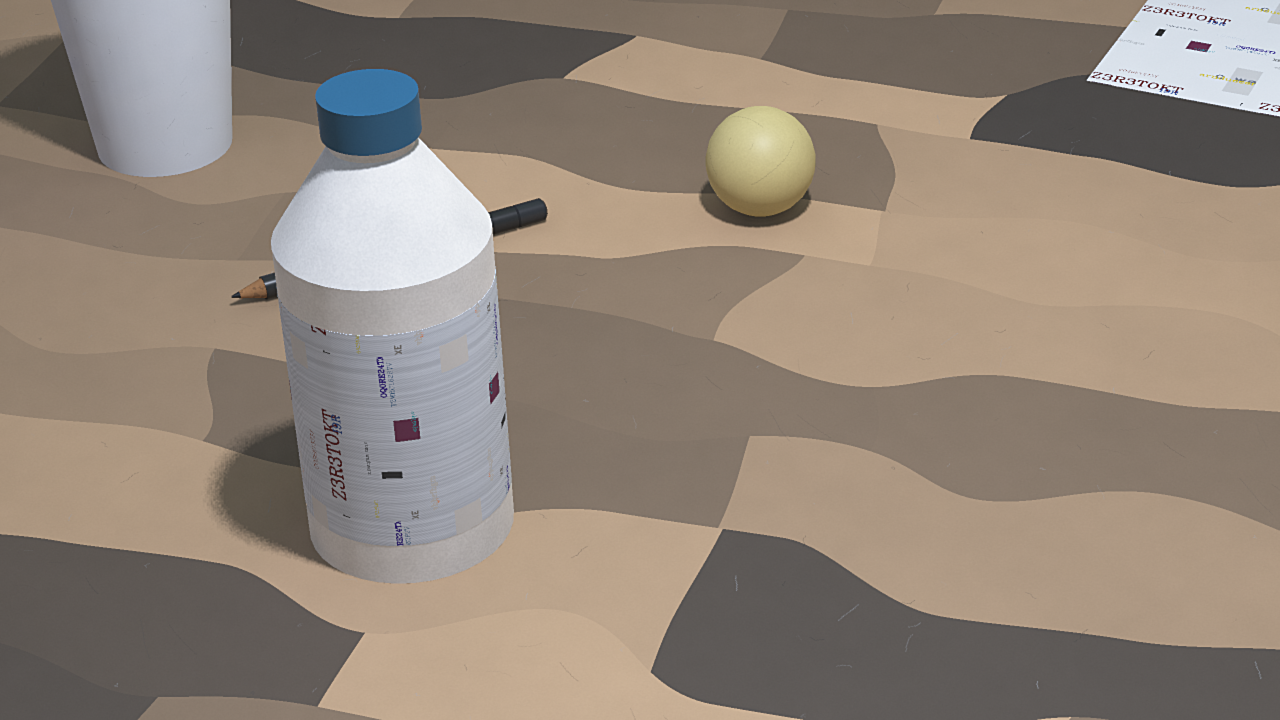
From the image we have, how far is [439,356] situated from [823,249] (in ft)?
0.806

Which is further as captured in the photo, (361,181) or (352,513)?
(352,513)

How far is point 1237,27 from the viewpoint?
3.523ft

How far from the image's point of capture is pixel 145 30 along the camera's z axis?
0.948 meters

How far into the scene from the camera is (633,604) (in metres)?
0.750

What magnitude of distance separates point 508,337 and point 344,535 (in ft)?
0.475

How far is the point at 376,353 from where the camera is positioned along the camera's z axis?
71.5cm

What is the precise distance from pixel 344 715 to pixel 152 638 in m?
0.073

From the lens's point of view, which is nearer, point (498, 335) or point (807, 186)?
point (498, 335)

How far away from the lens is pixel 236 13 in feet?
3.677

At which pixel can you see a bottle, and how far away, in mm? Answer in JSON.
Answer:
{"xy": [393, 344], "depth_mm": 713}

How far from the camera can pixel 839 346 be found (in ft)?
2.849

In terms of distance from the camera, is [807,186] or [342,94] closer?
[342,94]

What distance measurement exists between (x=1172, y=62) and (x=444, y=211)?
45.0cm

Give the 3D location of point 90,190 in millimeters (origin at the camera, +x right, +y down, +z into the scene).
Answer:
(-224, -69, 983)

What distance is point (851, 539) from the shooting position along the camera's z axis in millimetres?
774

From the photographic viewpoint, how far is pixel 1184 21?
1.081 m

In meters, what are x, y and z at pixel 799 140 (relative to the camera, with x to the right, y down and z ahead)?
(0.061, -0.084, 0.927)
